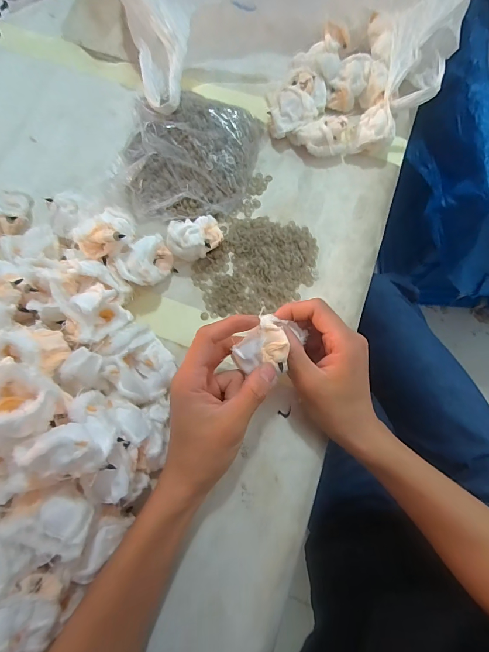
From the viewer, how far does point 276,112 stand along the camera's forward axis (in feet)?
1.364

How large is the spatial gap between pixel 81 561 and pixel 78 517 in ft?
0.156

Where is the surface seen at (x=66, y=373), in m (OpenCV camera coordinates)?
(-0.148, 0.040, 0.279)

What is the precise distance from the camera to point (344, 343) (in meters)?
0.277

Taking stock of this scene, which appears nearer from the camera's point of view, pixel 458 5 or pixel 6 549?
pixel 6 549

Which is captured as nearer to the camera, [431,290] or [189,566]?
[189,566]

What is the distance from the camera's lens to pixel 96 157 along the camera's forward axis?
43.9 centimetres

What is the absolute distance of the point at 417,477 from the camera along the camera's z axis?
287 millimetres

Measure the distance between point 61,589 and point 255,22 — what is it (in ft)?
2.241

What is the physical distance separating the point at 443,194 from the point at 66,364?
2.519 ft

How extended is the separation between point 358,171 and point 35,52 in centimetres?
48.5

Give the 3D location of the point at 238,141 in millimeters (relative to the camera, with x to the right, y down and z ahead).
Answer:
(-6, -212, 384)

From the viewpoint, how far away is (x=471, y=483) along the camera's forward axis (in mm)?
393

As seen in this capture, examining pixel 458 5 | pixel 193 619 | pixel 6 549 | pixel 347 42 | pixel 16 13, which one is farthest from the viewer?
pixel 16 13

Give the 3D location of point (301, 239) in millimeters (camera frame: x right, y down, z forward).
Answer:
(66, -100, 383)

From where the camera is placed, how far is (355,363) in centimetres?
27.7

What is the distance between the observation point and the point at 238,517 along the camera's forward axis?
1.014 ft

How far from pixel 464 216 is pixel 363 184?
0.401m

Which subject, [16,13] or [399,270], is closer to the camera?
[16,13]

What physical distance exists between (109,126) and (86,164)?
2.49 inches

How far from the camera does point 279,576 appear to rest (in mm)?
293

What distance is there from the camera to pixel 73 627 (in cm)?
24.3

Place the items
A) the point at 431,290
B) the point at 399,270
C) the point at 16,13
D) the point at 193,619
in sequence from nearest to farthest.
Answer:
the point at 193,619, the point at 16,13, the point at 399,270, the point at 431,290
